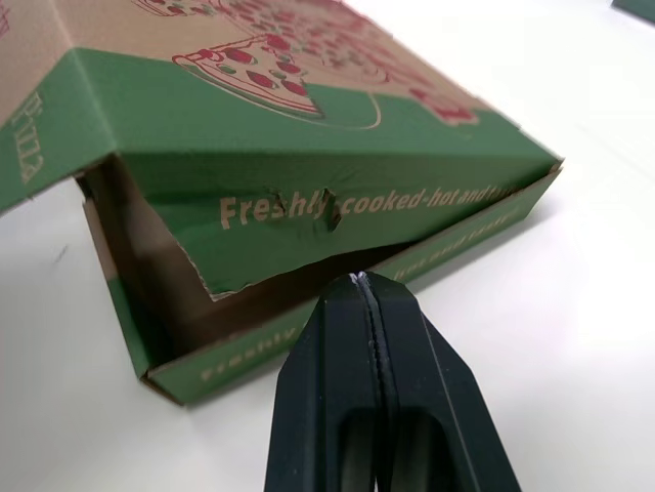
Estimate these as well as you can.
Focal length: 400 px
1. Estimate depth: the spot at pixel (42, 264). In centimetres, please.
Looking through the camera, the spot at pixel (42, 264) is about 20.9 cm away.
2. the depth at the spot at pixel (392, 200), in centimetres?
Seen from the camera, the spot at pixel (392, 200) lies at a depth of 14.2 cm.
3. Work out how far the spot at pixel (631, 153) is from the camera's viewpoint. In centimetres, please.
The spot at pixel (631, 153) appears at a camera distance of 28.9 cm.
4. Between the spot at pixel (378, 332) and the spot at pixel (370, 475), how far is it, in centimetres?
A string stretched from the spot at pixel (370, 475) to the spot at pixel (378, 332) would measure 2.2 cm.
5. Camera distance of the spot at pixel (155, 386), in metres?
From the lens, the spot at pixel (155, 386) is about 0.143 m away.
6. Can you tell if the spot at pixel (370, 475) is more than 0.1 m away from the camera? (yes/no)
No.
